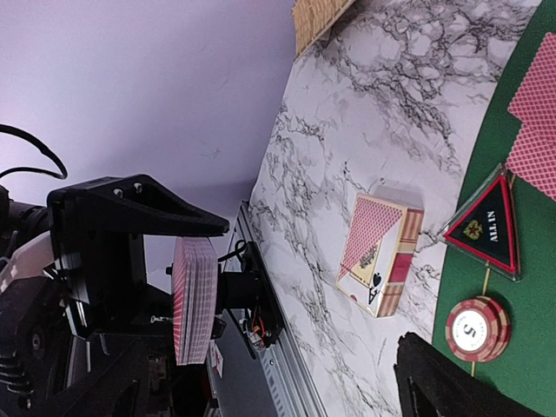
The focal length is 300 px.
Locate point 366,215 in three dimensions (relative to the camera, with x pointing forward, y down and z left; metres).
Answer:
(0.244, 0.007, -0.080)

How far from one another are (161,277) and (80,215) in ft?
2.242

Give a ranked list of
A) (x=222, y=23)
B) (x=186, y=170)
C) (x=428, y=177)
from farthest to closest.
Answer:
1. (x=186, y=170)
2. (x=222, y=23)
3. (x=428, y=177)

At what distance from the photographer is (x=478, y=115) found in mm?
166

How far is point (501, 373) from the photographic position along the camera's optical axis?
0.122 m

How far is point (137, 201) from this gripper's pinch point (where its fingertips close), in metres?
0.127

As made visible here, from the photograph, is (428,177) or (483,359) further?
(428,177)

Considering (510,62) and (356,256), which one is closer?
(510,62)

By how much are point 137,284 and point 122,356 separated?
0.452 ft

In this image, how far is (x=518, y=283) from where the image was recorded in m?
0.128

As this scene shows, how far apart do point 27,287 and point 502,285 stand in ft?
0.820

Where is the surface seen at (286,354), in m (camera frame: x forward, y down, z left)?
(0.385, 0.206, -0.021)

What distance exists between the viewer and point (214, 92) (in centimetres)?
51.3

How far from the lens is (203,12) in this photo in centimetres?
42.1

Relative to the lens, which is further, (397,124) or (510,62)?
(397,124)

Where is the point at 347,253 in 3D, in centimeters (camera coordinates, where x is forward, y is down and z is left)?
(26.3, 4.2, -6.9)

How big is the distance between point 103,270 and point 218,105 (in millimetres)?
433

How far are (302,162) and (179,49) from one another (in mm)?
292

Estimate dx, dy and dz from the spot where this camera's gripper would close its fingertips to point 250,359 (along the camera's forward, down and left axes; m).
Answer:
(0.412, 0.231, 0.039)

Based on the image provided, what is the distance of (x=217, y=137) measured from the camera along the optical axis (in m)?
0.567

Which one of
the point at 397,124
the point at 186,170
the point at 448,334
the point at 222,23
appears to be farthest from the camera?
the point at 186,170

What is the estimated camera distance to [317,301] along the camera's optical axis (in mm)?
332

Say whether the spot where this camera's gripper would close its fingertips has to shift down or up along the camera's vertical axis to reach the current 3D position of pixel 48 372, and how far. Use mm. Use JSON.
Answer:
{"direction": "down", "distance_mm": 24}

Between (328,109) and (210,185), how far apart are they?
345 millimetres

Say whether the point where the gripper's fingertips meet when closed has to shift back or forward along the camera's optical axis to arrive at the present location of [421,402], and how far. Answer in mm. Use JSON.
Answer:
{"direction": "back", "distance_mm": 18}

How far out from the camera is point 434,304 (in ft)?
0.609

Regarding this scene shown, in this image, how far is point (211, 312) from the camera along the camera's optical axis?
13.0 cm
